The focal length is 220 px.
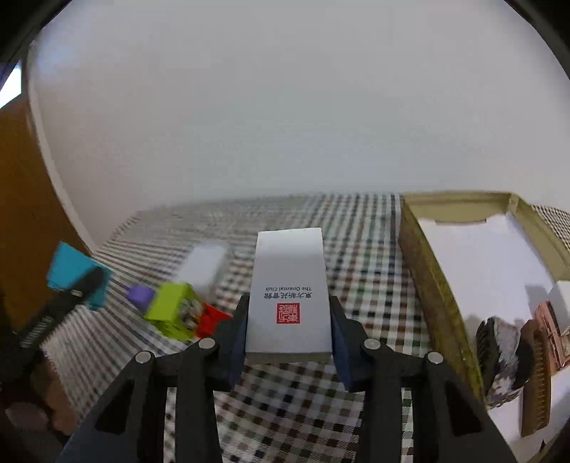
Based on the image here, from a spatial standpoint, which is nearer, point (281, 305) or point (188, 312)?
point (281, 305)

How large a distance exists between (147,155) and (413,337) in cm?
64.0

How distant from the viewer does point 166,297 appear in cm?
16.7

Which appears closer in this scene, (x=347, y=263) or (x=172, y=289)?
(x=172, y=289)

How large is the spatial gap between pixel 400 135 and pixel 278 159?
216mm

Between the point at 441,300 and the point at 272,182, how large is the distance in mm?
351

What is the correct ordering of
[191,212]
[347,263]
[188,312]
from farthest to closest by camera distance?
[191,212], [347,263], [188,312]

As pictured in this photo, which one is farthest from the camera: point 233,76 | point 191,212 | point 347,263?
point 191,212

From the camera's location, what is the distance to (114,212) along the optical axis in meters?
0.690

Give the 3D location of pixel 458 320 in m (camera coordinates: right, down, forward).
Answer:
(0.114, 0.052, 0.107)

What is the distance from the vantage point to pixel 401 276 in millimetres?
201

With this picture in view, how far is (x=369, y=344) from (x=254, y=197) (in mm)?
387

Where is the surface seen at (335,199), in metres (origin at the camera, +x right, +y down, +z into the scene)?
(0.076, -0.069, 0.350)

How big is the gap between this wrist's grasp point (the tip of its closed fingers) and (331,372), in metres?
0.075

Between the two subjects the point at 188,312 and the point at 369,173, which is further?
the point at 369,173

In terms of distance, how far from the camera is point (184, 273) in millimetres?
241

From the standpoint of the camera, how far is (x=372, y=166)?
0.331 m

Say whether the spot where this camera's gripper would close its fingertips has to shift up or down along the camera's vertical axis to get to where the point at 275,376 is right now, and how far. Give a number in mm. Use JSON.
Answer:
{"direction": "down", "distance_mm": 72}

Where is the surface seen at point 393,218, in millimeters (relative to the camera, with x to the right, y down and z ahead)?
(144, -33, 278)

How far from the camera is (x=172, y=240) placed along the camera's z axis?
1.218 ft

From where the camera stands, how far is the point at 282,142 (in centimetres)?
35.2

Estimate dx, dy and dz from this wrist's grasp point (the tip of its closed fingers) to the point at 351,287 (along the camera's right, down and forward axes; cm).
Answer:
(6.1, 0.9, 7.9)

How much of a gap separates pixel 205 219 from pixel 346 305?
318 mm

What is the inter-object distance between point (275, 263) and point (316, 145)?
28.3cm

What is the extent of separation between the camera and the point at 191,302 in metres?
0.169

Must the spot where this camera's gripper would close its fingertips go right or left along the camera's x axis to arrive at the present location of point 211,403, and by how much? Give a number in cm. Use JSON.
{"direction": "left", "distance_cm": 2.5}

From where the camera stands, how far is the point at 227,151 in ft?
1.285
